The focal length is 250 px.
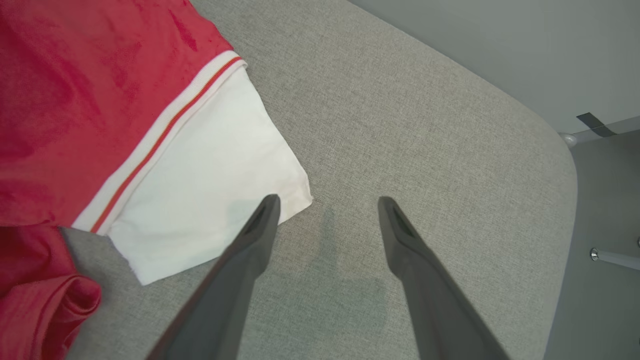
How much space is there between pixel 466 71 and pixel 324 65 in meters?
0.161

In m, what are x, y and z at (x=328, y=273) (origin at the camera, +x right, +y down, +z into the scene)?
(0.007, 0.072, 0.189)

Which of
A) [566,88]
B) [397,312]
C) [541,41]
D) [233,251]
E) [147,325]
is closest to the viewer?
[233,251]

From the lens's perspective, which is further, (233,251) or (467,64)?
(467,64)

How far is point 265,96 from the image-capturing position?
0.198m

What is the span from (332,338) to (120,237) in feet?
0.553

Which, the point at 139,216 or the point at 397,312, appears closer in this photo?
the point at 139,216

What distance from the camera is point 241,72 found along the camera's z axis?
0.194 metres

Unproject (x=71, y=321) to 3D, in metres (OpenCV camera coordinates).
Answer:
(-0.159, 0.091, 0.148)

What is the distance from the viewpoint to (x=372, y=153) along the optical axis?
0.211 metres

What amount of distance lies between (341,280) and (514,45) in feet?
1.325

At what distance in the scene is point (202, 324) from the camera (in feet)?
0.187

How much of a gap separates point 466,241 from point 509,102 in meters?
0.172

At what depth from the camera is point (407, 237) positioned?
84 mm

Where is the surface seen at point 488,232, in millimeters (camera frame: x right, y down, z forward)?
(159, 49, 227)

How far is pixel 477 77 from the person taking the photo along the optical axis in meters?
0.264

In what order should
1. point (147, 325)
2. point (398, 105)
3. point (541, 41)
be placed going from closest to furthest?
point (147, 325) → point (398, 105) → point (541, 41)

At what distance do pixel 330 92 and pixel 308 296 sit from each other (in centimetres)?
16.7

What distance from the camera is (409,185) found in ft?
0.704

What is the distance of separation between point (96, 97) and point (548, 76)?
1.769ft

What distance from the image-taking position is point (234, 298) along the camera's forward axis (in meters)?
0.066

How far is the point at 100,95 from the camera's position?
0.171 m
